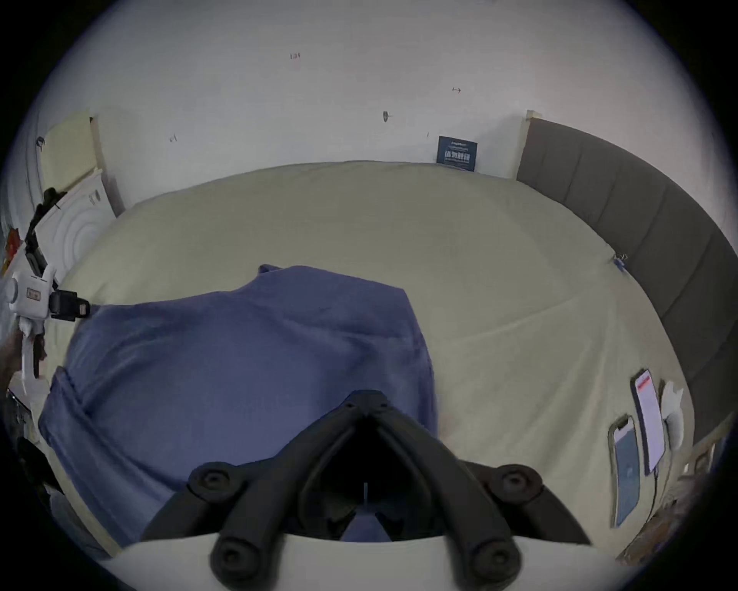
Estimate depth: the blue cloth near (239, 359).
158 millimetres
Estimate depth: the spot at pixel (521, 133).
599 millimetres
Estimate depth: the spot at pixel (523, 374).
166 millimetres
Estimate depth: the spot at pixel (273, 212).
378 millimetres
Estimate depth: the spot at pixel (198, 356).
158 millimetres
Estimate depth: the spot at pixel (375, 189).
459 millimetres
